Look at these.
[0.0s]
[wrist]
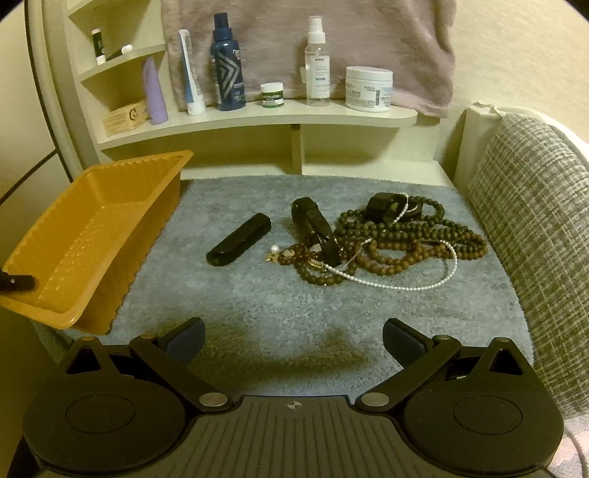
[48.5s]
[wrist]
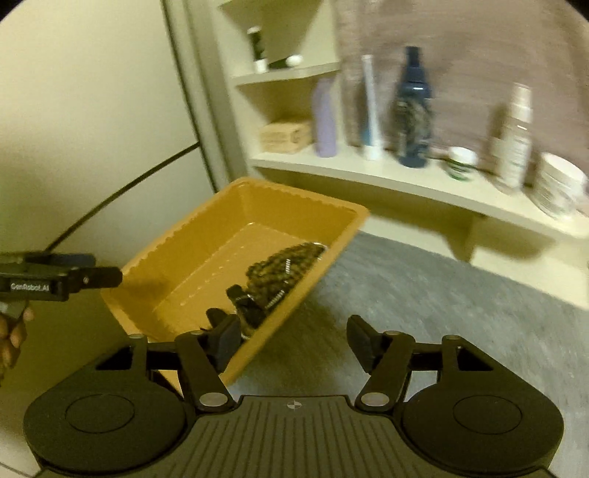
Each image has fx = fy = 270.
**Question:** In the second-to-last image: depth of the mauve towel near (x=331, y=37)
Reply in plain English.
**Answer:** Roughly 28.9cm.

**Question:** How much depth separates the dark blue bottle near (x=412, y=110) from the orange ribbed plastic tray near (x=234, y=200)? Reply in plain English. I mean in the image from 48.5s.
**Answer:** Around 13.2cm, I think.

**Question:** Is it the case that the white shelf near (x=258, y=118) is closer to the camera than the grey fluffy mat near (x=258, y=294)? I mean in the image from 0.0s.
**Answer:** No.

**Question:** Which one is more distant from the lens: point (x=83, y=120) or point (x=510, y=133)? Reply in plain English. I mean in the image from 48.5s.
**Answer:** Point (x=83, y=120), it's more distant.

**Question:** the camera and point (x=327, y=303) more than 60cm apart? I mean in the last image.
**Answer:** No.

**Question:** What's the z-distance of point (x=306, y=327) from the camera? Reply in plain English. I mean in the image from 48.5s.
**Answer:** Close to 27.5cm.

